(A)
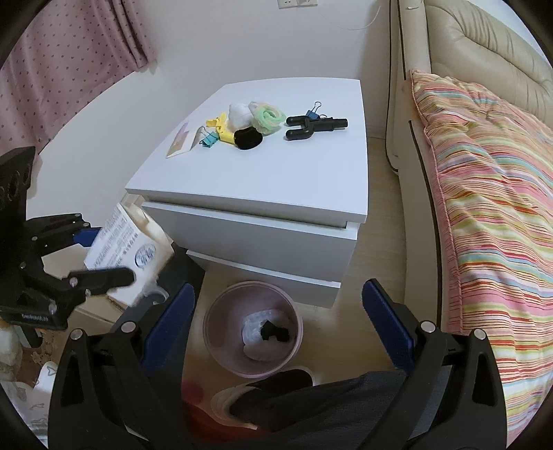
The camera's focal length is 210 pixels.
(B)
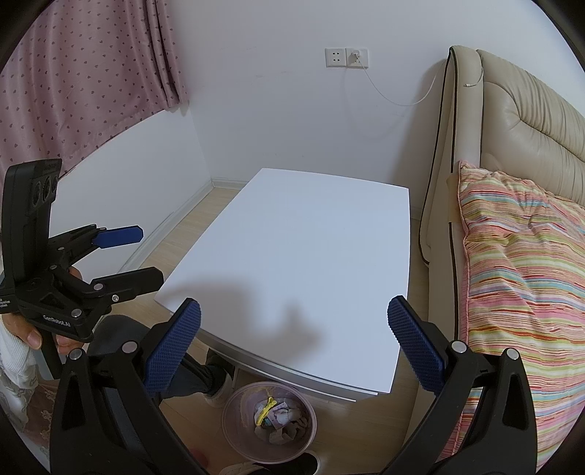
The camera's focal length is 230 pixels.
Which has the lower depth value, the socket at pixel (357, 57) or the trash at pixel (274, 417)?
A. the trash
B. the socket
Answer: A
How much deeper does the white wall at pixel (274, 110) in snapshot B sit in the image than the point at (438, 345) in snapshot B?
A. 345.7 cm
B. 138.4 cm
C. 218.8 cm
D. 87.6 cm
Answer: D
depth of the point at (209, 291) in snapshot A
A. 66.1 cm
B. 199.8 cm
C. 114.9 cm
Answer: A
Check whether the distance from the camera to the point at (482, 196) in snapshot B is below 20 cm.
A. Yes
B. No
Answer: B
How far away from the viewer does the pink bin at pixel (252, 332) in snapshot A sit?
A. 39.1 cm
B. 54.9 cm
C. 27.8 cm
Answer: B
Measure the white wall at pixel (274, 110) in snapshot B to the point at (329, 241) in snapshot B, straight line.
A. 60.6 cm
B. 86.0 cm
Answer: B
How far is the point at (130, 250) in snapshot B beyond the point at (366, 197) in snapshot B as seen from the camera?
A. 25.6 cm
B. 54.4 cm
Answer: B
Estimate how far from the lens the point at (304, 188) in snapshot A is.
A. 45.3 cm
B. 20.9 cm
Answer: B
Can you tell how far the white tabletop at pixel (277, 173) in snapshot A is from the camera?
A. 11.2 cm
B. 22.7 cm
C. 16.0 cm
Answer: B
